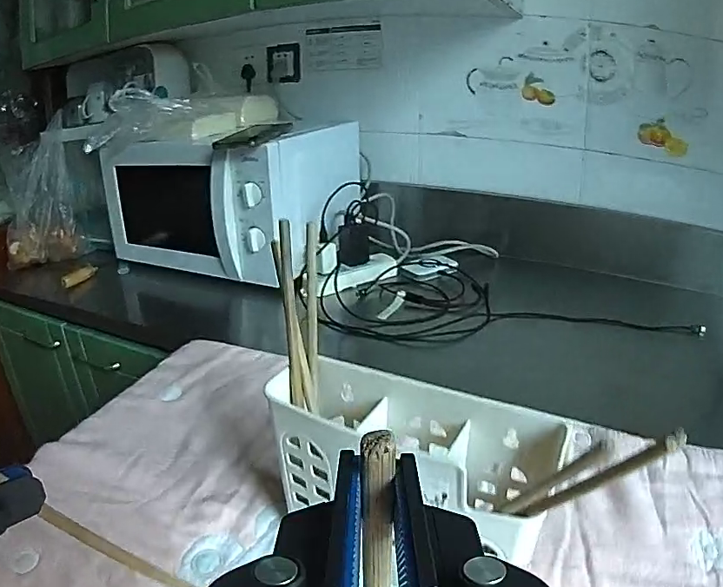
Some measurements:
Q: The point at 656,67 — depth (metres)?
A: 0.796 m
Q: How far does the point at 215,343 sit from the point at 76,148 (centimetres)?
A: 73.8 cm
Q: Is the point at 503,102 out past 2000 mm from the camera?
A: No
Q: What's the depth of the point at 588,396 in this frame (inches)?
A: 23.4 in
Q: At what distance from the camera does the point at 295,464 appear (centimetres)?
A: 35.9 cm
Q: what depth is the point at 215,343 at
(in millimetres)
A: 702 mm
